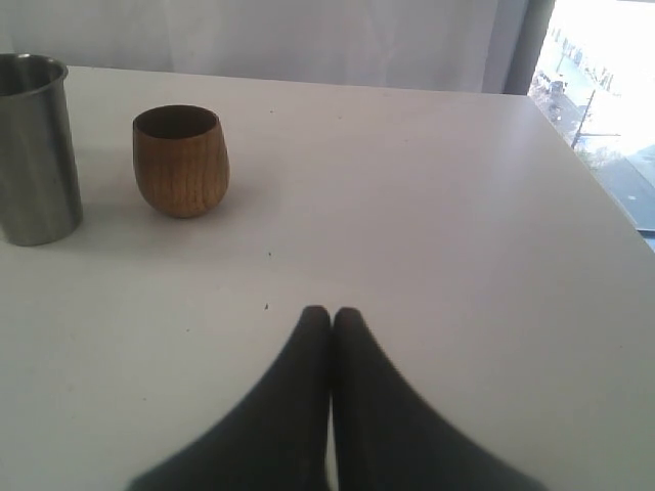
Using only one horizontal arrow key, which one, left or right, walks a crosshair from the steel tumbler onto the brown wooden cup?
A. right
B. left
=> A
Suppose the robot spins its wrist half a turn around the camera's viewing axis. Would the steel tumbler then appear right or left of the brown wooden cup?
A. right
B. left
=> A
